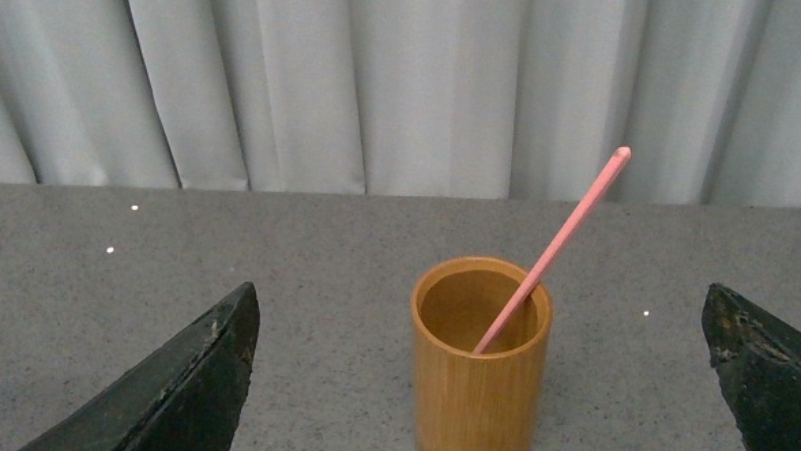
L/R of the holder seen at column 478, row 386 w.r.t. gripper = right
the holder seen at column 478, row 386 vertical misalignment, end effector frame (cm) = down: 17.1
gripper advance to level with the holder seen at column 478, row 386 (cm) = 11.7
